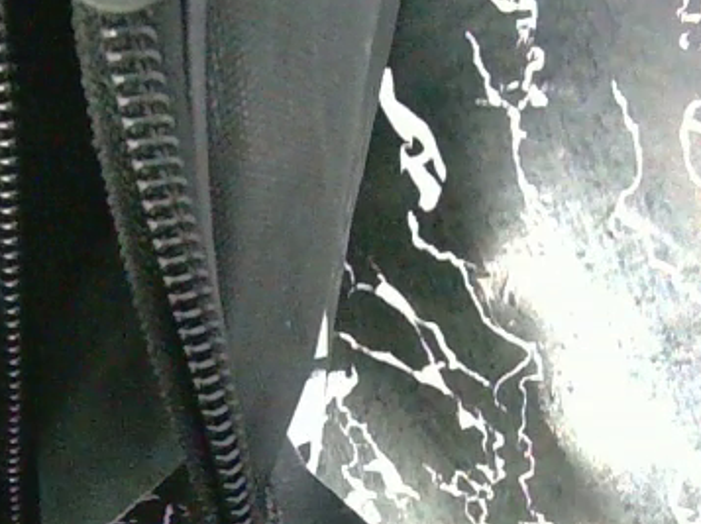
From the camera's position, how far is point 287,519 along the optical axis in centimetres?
8.8

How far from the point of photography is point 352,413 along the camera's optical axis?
0.288m

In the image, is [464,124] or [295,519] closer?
[295,519]

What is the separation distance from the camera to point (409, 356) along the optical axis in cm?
28.2

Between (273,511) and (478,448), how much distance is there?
0.676 feet

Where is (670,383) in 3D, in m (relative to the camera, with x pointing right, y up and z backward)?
(0.108, -0.042, -0.274)

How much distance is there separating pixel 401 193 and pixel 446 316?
0.153 ft

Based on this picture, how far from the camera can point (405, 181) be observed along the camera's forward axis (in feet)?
0.898

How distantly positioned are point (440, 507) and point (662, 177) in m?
0.139

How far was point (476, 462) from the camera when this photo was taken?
0.936 feet

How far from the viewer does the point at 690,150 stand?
263 mm

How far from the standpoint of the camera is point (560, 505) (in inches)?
11.19

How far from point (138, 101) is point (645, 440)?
0.245 metres

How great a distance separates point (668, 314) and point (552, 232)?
4.7 centimetres

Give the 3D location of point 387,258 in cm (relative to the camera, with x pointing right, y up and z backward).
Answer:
(1.3, 0.1, -27.8)

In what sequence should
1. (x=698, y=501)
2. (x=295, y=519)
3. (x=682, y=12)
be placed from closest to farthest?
(x=295, y=519) → (x=682, y=12) → (x=698, y=501)

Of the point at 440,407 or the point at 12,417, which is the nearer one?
the point at 12,417

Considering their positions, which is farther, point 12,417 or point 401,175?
point 401,175

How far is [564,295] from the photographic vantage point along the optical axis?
0.897 feet

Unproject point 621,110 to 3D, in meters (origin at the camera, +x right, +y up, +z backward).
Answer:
(0.086, 0.048, -0.264)

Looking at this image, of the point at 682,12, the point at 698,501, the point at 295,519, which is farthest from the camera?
the point at 698,501

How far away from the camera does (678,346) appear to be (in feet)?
0.892

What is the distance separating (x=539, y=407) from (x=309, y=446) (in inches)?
3.35
